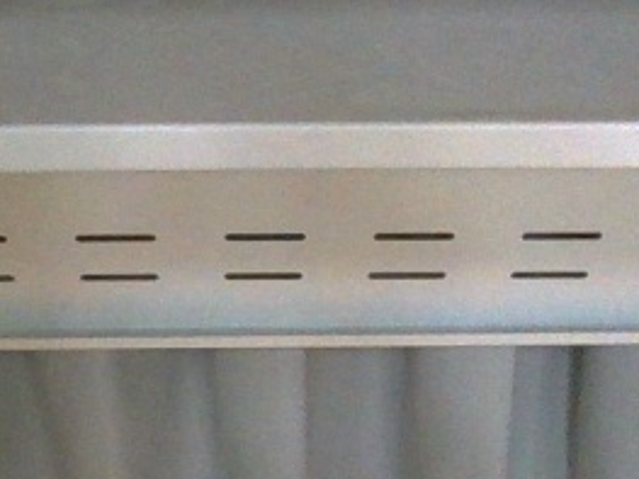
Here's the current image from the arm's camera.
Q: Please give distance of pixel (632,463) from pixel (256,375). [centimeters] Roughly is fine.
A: about 28 centimetres
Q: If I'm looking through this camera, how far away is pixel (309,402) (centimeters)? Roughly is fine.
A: about 72 centimetres
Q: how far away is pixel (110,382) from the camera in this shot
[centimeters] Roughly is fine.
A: about 66 centimetres
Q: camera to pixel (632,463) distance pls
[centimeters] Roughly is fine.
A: about 72 centimetres
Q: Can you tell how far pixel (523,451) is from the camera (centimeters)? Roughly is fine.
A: about 77 centimetres
